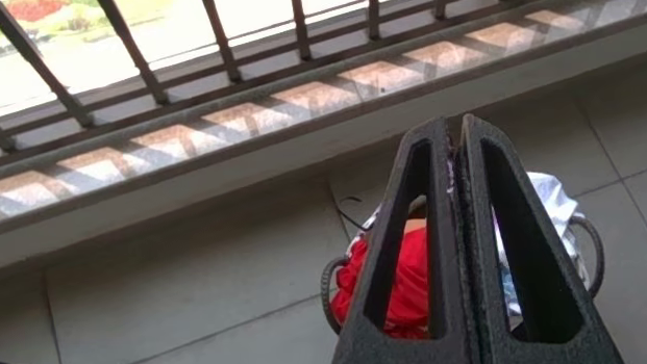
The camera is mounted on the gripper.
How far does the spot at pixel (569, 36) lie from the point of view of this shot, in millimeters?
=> 1391 millimeters
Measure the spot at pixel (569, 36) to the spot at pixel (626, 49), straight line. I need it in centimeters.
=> 19.2 centimeters
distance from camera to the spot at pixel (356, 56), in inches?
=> 53.4 inches
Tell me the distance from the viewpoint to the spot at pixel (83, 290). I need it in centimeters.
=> 150.9 centimeters
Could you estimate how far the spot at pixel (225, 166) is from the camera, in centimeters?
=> 140.7 centimeters
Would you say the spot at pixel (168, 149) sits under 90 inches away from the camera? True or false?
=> True
